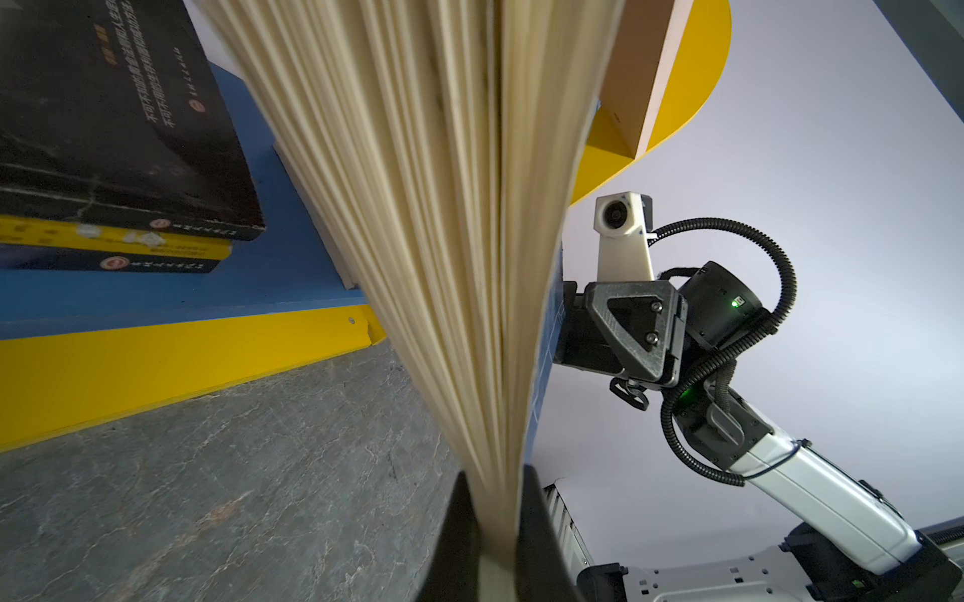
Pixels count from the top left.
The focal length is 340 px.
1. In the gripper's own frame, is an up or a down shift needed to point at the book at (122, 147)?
up
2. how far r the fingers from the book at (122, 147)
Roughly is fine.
7 inches
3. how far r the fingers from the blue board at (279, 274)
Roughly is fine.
8 inches
